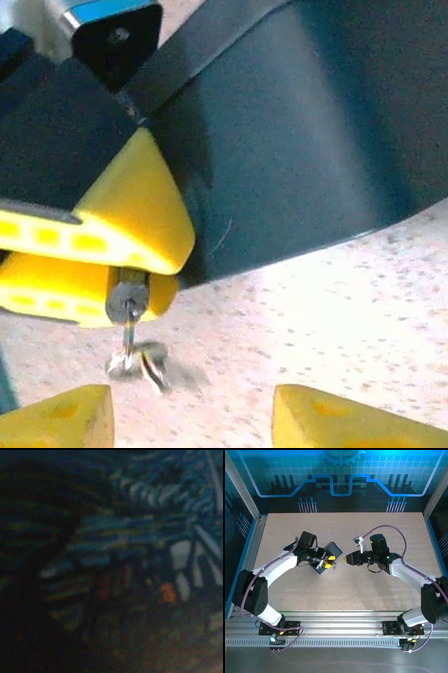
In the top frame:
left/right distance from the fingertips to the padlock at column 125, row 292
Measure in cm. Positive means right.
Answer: -2
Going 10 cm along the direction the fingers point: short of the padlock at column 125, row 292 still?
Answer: nope
